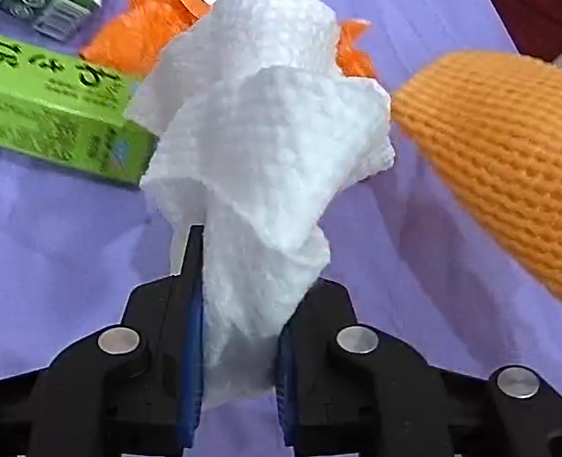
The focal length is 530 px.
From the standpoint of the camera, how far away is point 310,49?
124 mm

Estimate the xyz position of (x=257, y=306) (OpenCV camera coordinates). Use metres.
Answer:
(-0.004, 0.014, 0.096)

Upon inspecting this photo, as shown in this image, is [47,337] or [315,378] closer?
[315,378]

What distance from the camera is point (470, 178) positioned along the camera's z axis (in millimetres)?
198

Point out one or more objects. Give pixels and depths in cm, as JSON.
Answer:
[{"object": "orange wrapper", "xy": [149, 26], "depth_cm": 23.6}, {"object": "crumpled white paper towel", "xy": [266, 104], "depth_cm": 10.5}]

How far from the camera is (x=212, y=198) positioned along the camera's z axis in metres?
0.11

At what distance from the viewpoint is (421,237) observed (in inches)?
10.49

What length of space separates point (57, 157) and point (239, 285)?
13.9 cm

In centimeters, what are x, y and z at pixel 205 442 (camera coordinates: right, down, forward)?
(-2.8, 8.7, 19.7)

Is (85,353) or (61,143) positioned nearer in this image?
(85,353)

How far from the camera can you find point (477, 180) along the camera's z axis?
19.6 centimetres

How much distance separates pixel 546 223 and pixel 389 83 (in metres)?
0.15

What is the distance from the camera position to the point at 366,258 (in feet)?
0.83

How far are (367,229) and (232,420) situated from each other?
0.11 metres

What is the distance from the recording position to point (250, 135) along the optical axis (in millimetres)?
106

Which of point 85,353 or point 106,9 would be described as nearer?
point 85,353

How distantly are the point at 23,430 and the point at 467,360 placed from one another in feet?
0.74

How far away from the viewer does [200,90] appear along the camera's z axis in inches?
4.94
